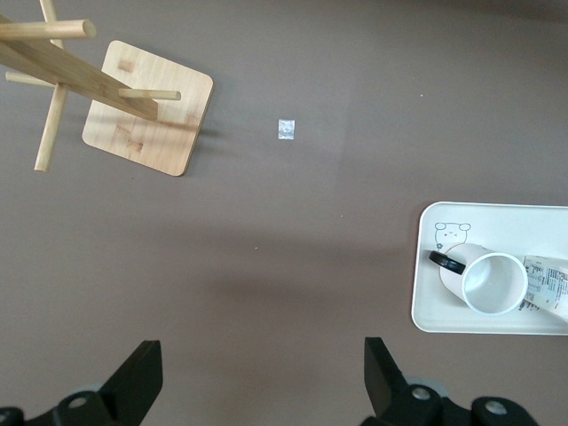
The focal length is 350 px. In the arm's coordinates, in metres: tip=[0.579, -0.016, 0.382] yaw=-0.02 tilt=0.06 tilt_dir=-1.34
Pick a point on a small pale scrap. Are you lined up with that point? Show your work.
Small pale scrap: at (287, 126)
Spot straight below the gripper: (277, 220)
Offset right in the image: about 0.019 m
Offset up in the image: about 0.146 m
Image right, in the arm's axes = (cos(yaw), sin(yaw)) = (cos(-0.02), sin(-0.02)) = (1.000, -0.020)
Image up, in the arm's axes = (-sin(yaw), cos(yaw)) = (0.020, 1.000)
Move = offset right * image right + offset up * image up = 0.019 * (1.000, -0.020) + 0.146 * (0.020, 1.000) = (0.022, 0.146) m
New position = tip + move = (0.579, -0.016) + (0.022, 0.146) = (0.601, 0.130) m
Distance to move = sqrt(0.022^2 + 0.146^2) = 0.148 m
Lined up (within 0.02 m)? 0.148 >= 0.02, so no
